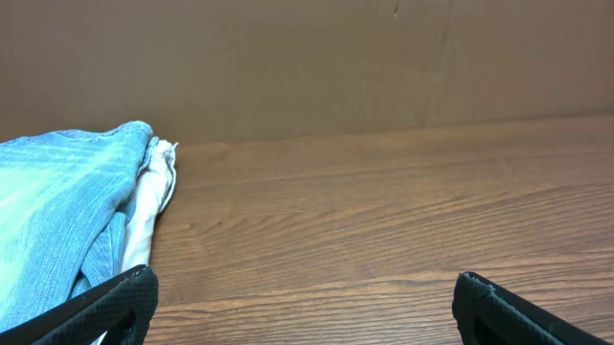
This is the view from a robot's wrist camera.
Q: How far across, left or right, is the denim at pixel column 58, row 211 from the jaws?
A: Estimate: 241 millimetres to the left.
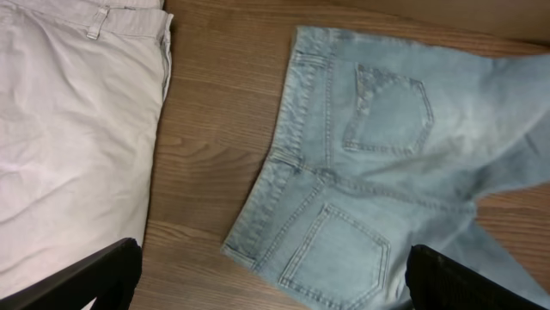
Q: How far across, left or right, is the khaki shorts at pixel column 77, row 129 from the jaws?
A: Estimate: 255 millimetres to the left.
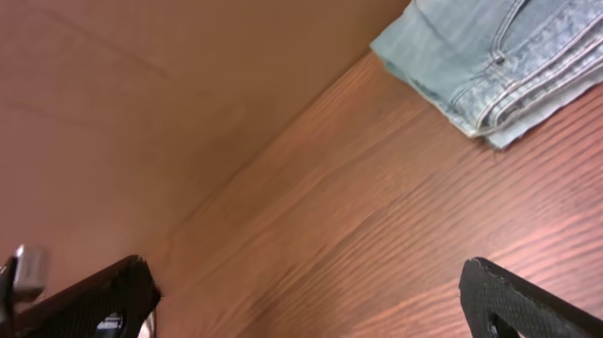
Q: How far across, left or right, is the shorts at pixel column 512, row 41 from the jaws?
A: Estimate: 231 millimetres to the right.
